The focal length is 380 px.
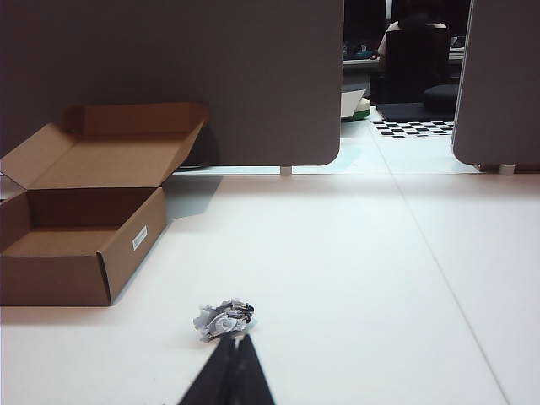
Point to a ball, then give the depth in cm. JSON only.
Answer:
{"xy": [224, 317], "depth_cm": 34.6}

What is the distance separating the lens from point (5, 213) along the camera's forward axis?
520 mm

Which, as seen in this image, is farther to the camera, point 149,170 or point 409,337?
point 149,170

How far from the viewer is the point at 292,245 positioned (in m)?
0.500

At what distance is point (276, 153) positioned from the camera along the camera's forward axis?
73.5cm

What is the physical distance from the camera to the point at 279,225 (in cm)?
55.0

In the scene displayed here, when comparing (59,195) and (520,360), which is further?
(59,195)

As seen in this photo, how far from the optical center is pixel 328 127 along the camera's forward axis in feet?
2.317

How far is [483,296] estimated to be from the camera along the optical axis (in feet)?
1.282

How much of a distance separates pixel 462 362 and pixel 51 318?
0.380 metres

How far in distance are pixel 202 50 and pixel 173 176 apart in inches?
9.76

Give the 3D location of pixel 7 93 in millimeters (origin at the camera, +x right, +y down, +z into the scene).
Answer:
(-509, -206, 730)

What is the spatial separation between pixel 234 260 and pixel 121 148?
12.94 inches

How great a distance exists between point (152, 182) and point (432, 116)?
0.930 meters

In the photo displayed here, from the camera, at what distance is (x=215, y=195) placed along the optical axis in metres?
0.669

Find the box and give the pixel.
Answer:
(80, 254)

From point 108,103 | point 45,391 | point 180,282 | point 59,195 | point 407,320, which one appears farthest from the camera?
point 108,103

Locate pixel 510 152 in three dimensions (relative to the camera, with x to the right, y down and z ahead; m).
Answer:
(0.419, -0.087, 0.686)

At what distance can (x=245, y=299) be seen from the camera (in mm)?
399
